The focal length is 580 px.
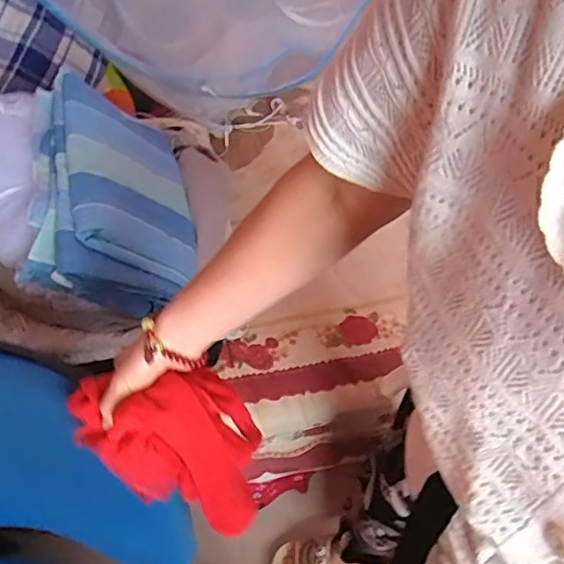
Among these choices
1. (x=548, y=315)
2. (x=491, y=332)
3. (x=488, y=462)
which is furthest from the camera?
(x=488, y=462)

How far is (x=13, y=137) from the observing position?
91.3 cm

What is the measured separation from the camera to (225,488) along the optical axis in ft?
1.974

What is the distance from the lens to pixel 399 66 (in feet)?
0.935

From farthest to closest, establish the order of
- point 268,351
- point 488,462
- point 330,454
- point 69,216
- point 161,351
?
point 330,454 > point 268,351 > point 69,216 > point 161,351 > point 488,462

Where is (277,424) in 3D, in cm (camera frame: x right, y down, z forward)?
(-0.8, 23.9, 96.7)

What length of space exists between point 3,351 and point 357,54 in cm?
52.3

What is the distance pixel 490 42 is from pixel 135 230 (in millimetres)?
697

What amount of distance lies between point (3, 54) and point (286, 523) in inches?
44.60

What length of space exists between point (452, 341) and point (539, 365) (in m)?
0.052

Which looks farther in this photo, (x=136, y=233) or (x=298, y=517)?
(x=298, y=517)

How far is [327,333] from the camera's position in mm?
1020

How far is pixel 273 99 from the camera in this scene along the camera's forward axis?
4.548 feet

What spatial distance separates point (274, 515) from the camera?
1.228 meters

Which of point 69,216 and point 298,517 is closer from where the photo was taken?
point 69,216

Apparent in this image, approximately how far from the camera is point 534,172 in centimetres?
23.7

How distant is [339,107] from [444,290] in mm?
121

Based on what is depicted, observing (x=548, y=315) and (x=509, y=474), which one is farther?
(x=509, y=474)

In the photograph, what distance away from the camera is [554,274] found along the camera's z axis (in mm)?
239

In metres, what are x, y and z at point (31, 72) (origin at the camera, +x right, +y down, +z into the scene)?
(-0.516, -0.431, 1.192)

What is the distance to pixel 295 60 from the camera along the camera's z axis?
1.448 m

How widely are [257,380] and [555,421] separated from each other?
2.421 feet

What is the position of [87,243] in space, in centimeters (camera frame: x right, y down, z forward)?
(-26.9, -5.3, 80.1)
